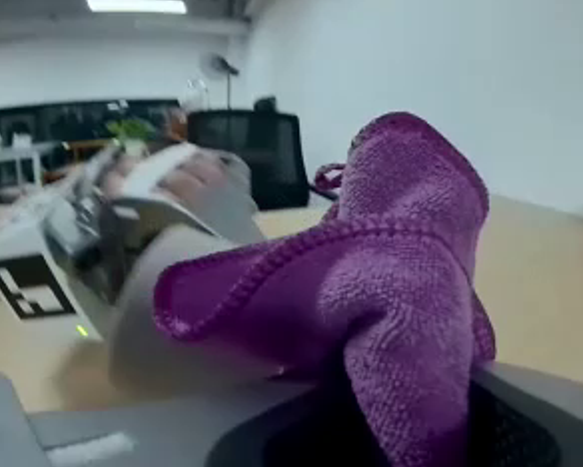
> How far is the point at (x=476, y=136) from me, looking through this camera?
Around 28.5 in.
> The cloth at pixel (x=388, y=310) or the point at (x=462, y=130): which one is farther away from the camera?
The point at (x=462, y=130).
> I need the actual distance from the point at (x=468, y=210) to the cloth at pixel (x=388, y=310), not the on-screen one.
Around 1.7 in.
> Please report the distance between the lens and the point at (x=562, y=32).
Around 16.3 in.
